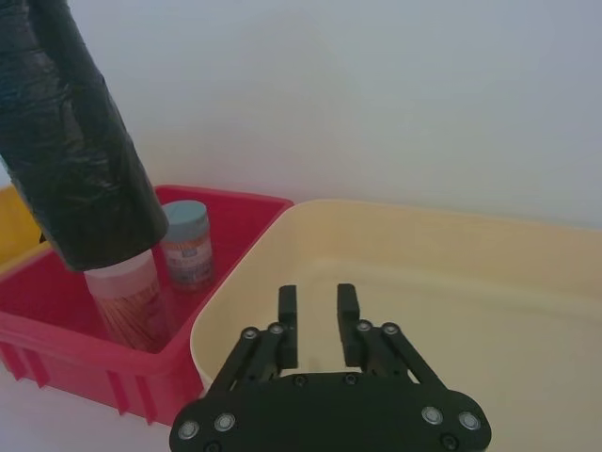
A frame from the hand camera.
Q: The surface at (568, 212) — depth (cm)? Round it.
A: Roughly 35 cm.
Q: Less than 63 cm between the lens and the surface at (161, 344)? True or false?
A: true
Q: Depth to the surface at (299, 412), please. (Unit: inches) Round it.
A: Roughly 4 in.
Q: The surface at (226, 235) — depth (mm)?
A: The depth is 437 mm.
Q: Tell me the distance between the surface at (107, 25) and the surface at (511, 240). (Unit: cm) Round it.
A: About 50 cm, straight-line.
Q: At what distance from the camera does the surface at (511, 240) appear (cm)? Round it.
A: 35 cm or so.
